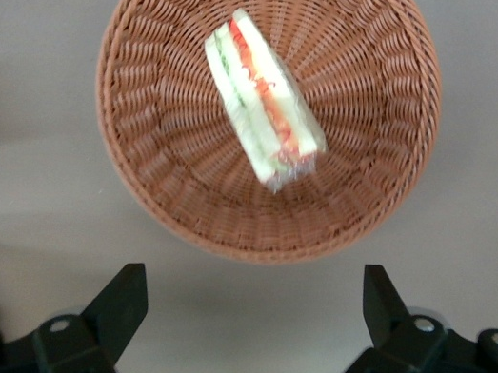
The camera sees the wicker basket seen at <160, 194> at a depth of 35.0 cm.
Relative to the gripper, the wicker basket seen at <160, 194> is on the left.
